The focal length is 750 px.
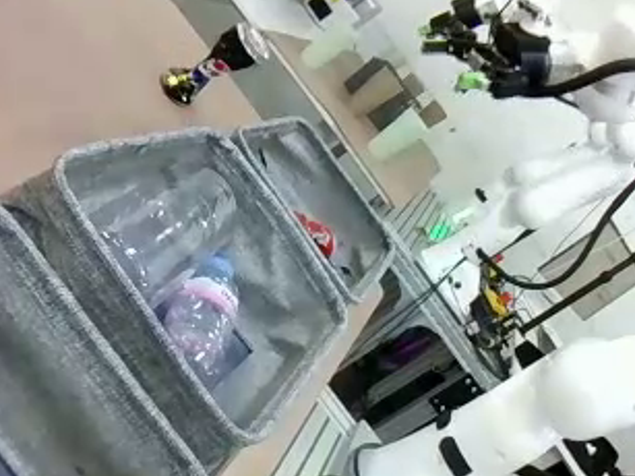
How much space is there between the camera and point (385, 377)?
2497mm

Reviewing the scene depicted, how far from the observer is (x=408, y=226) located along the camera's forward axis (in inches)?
85.90

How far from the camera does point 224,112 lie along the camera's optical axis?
103.6cm

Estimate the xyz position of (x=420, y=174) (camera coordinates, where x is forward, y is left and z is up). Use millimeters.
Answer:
(2366, -327, 204)

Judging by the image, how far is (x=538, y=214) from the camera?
1957 mm

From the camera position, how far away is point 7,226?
38.1 cm

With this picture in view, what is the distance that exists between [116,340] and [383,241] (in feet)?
1.957

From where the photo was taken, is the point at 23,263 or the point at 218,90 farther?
the point at 218,90

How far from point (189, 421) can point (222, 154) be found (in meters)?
0.312

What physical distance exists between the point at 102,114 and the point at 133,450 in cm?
44.2

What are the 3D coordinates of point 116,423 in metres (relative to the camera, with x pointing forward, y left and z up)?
(0.386, 0.109, -0.099)

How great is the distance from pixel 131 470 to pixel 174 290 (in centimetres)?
20.7

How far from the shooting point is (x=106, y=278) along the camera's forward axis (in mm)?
430

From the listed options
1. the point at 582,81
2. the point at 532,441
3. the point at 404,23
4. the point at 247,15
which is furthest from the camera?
the point at 404,23

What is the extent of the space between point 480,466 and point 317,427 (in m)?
0.241

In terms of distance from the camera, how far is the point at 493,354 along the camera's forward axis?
202.4 centimetres

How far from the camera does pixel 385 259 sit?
0.934 metres

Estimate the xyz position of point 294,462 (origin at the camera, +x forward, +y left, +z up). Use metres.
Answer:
(0.913, 0.028, -0.281)

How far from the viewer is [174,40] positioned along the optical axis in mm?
1050

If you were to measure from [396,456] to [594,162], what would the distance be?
1.278 m

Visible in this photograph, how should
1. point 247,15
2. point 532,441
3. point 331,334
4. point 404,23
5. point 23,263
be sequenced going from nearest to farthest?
point 23,263, point 331,334, point 532,441, point 247,15, point 404,23

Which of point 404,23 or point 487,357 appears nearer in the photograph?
point 487,357
